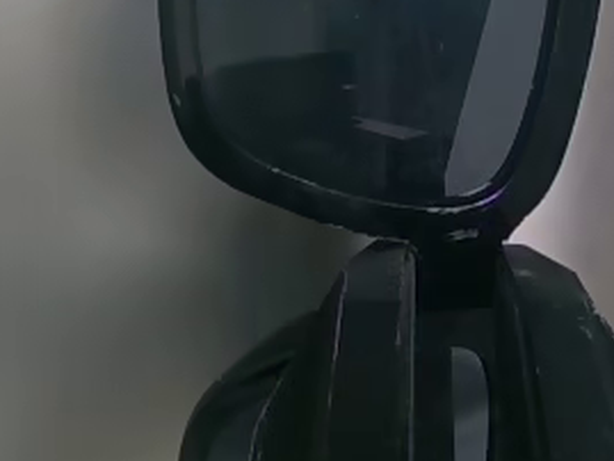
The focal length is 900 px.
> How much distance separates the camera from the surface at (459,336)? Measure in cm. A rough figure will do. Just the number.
13
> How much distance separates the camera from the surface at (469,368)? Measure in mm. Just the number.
127
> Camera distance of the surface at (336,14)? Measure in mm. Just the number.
114
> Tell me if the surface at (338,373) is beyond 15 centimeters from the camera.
No
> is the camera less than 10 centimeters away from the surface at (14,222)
No
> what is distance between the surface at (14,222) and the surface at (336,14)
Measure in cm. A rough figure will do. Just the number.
8
